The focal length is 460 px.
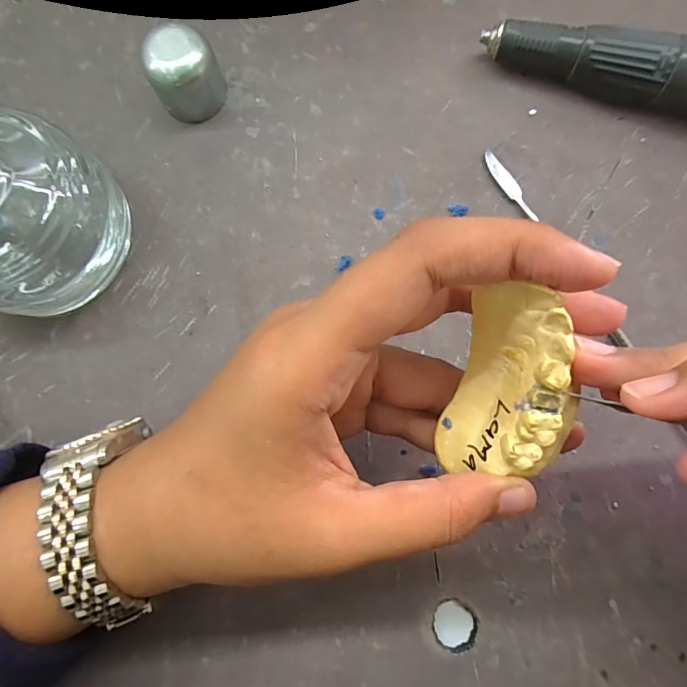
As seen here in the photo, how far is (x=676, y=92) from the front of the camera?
19.2 centimetres

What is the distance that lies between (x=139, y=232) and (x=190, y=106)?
60 millimetres

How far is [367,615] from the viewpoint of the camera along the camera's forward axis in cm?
18.2

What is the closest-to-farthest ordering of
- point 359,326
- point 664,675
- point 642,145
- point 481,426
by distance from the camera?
point 359,326 → point 481,426 → point 664,675 → point 642,145

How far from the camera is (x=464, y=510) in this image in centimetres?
11.9

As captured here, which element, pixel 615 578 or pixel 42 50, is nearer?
pixel 615 578

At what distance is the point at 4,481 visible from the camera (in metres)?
0.144

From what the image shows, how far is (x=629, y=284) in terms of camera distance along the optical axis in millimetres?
200

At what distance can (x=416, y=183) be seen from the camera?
0.676 feet

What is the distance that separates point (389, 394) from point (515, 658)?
0.399 ft

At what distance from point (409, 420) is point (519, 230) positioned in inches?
3.00

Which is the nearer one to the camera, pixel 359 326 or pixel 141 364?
pixel 359 326

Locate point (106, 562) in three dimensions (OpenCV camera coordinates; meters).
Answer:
(-0.063, 0.058, 0.123)

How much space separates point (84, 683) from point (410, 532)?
0.516 feet

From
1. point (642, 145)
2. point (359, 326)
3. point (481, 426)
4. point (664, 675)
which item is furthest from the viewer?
point (642, 145)

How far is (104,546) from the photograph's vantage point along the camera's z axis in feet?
0.404

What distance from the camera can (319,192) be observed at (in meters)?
0.207

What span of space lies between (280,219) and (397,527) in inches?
5.56

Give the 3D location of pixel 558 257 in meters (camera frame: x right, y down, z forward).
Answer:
(0.046, -0.018, 0.098)

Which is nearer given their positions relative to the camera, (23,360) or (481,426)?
(481,426)

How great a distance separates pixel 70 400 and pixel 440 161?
191 mm

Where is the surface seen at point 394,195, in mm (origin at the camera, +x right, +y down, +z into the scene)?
(23, -66, 206)

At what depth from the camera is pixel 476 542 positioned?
0.611 ft
